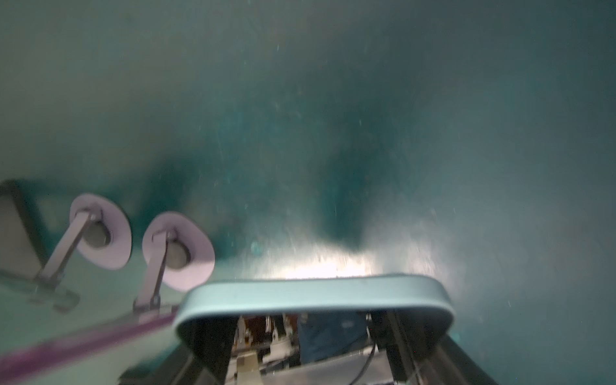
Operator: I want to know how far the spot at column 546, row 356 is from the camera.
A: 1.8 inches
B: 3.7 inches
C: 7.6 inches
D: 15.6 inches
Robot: C: 7.6 inches
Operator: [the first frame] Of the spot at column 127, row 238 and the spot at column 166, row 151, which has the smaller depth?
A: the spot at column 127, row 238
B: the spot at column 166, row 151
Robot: B: the spot at column 166, row 151
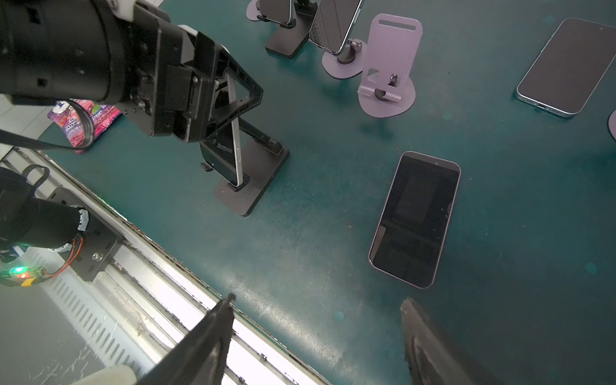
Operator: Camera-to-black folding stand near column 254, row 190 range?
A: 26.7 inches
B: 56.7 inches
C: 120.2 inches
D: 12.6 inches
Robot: D: 12.6 inches
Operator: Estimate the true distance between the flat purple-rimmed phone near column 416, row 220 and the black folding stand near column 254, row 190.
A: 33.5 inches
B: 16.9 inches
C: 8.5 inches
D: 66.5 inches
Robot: C: 8.5 inches
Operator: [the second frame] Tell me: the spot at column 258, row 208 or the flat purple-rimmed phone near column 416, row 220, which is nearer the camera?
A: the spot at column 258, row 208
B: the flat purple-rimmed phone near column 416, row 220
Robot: B: the flat purple-rimmed phone near column 416, row 220
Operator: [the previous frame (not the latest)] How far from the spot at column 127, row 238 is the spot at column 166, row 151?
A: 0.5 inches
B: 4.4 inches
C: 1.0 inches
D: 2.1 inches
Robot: B: 4.4 inches
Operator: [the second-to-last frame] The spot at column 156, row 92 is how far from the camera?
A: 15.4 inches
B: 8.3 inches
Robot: B: 8.3 inches
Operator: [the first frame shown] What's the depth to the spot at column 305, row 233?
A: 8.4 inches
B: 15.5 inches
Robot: A: 8.4 inches
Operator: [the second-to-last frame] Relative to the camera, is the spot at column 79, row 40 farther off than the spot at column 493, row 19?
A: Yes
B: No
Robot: A: Yes
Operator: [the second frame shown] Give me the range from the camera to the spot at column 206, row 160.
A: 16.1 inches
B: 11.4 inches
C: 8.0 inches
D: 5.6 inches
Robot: B: 11.4 inches
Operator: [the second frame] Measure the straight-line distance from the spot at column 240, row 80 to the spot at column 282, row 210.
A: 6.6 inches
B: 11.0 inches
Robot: A: 6.6 inches
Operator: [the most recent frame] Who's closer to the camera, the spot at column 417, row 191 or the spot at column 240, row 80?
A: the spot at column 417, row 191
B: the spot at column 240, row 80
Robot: B: the spot at column 240, row 80
